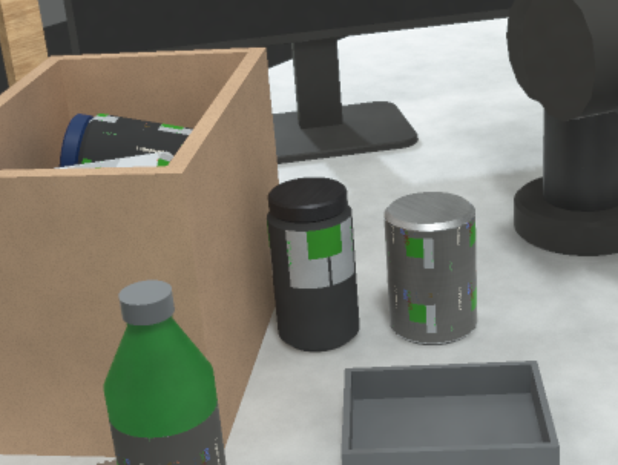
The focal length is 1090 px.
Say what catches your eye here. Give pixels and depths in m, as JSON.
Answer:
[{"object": "jar", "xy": [313, 263], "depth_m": 0.865}, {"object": "can", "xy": [431, 267], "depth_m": 0.866}, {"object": "bottle", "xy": [169, 447], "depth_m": 0.618}]

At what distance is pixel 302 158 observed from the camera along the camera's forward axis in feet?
4.316

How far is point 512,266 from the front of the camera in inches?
40.16

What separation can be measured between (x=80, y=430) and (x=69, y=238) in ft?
0.504

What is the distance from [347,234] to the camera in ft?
2.864

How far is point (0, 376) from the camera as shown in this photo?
30.58 inches

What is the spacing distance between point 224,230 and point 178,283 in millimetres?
87

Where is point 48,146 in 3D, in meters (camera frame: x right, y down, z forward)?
(-0.228, -0.075, 0.950)

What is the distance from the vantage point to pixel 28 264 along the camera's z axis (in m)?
0.734

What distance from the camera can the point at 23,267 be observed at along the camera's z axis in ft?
2.414

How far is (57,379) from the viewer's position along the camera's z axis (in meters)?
0.771

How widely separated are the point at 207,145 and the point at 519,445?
292mm

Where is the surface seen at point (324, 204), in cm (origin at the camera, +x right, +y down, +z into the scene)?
(1.2, -2.2, 85.1)

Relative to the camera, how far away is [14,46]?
9.320 feet
